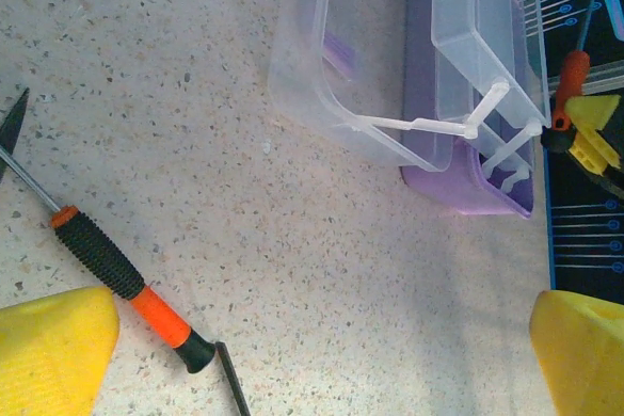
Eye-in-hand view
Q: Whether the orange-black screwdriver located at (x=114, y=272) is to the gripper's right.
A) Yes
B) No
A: B)
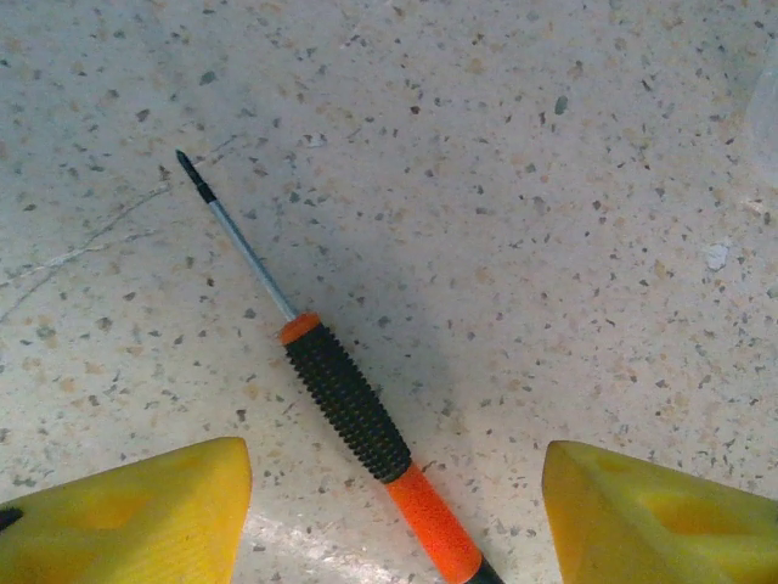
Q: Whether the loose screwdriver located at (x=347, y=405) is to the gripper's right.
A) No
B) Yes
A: A)
